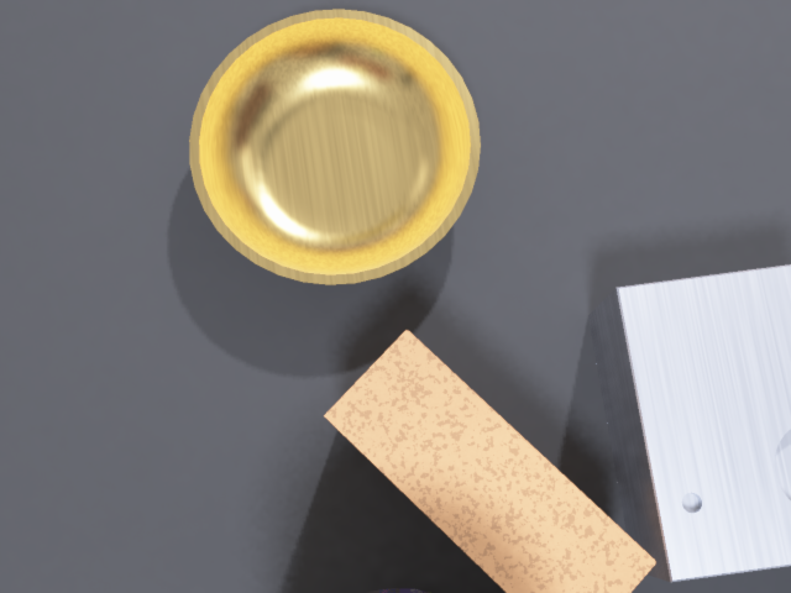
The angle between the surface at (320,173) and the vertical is 90 degrees.
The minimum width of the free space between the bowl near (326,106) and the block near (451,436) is 1 in.
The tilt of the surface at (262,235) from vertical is 43 degrees.
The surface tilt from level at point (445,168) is 46 degrees.
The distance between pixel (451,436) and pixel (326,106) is 5 in.
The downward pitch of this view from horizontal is 78 degrees.
